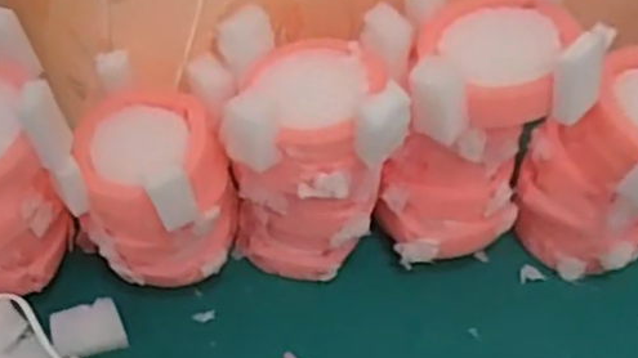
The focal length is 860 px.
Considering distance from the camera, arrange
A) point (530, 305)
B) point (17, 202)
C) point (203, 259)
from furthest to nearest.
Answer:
point (530, 305), point (203, 259), point (17, 202)

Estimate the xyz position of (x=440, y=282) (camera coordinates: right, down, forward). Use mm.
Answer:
(94, 83, 699)

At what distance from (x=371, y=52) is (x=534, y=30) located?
0.332ft

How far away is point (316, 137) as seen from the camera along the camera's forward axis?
1.814 ft

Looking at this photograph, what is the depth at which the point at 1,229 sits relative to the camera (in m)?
0.553

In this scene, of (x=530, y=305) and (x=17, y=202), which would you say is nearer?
(x=17, y=202)

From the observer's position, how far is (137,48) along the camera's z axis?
629mm

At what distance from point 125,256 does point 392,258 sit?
213 millimetres

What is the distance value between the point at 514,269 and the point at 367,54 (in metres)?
0.233

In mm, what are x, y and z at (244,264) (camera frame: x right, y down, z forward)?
(-60, 68, 687)

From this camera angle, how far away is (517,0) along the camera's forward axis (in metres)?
0.627

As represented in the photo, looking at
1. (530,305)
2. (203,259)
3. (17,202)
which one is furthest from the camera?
(530,305)

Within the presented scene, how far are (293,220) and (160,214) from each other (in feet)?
0.398

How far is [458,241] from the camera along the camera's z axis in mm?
671

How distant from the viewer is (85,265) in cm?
65.1

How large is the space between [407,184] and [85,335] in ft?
0.863

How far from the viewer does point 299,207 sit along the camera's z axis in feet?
2.046

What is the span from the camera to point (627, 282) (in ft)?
2.342

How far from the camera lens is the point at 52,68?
66.6 cm

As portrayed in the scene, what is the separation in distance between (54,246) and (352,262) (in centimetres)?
23.3

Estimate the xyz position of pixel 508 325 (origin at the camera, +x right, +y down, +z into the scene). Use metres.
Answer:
(0.144, 0.114, 0.688)

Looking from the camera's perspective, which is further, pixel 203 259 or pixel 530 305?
pixel 530 305
